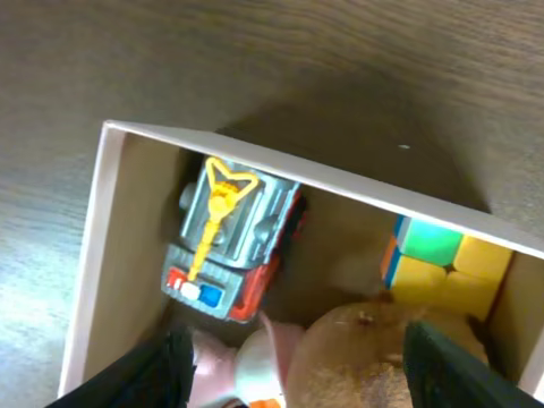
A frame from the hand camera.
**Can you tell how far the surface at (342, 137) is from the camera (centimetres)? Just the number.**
22.8

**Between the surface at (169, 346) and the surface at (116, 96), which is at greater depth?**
surface at (116, 96)

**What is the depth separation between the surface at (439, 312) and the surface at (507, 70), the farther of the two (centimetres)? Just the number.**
3.3

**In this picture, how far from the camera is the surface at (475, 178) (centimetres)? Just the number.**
21.2

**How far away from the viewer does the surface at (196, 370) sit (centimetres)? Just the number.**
22.0

